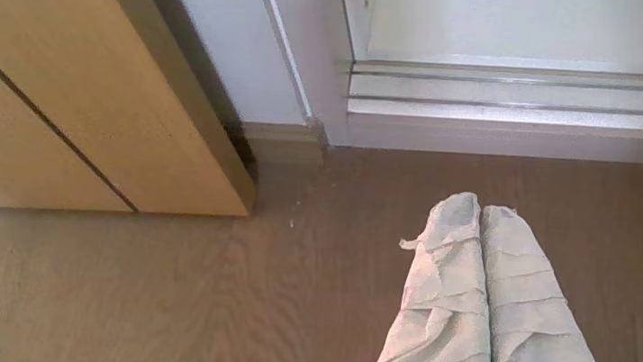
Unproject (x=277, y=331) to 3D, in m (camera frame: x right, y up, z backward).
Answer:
(-0.054, -0.192, -0.753)

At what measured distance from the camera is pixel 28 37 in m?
0.549

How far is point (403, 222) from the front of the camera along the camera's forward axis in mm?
804

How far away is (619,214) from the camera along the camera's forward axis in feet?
2.476

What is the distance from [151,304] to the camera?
80.5 cm

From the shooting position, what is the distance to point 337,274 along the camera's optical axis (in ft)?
2.560

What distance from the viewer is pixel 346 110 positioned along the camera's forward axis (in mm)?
827

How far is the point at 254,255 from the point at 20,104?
31.9cm

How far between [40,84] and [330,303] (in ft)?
1.299

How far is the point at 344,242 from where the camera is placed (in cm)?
80.2

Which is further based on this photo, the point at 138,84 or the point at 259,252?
the point at 259,252

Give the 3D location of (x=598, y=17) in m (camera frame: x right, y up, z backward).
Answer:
(0.408, 0.243, -0.837)

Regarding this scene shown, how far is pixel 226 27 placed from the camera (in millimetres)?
671

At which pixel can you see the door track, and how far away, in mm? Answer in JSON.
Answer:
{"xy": [597, 89], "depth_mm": 777}

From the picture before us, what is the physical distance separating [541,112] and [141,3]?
50.8cm

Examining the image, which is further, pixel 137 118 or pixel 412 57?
pixel 412 57

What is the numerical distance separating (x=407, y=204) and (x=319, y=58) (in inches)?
9.22

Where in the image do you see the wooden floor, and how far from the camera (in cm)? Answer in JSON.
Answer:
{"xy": [66, 342], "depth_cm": 80.0}

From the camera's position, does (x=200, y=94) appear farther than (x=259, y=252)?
No
